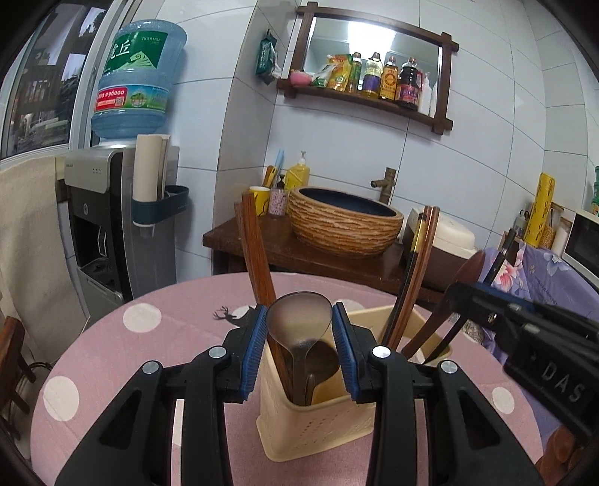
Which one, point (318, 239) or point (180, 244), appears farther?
point (180, 244)

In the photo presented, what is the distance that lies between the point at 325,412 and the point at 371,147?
972 mm

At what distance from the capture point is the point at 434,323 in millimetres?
124

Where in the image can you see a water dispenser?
(120,209)

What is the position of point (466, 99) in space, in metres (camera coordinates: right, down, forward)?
(0.764, -0.697, 0.666)

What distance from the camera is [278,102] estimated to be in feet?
2.83

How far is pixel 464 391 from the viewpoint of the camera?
0.05m

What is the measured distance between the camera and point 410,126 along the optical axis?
31.30 inches

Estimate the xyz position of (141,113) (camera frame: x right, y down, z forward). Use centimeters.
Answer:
(-42.7, -37.1, 42.7)

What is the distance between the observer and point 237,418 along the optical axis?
0.650 feet

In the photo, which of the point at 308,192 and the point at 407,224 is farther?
the point at 308,192

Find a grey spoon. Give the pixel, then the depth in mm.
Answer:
(300, 318), 119 mm

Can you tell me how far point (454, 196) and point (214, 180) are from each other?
3.265 ft

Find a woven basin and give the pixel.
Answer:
(343,221)

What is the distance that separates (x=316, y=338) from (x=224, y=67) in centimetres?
73.9

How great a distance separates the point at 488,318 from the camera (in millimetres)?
79

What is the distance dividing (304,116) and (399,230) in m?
0.63

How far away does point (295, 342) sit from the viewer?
11.5cm

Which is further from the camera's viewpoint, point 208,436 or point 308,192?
point 308,192

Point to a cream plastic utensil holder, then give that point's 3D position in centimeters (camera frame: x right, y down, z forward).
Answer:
[318, 419], at (1.1, 9.9, 10.8)

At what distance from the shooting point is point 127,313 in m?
0.29
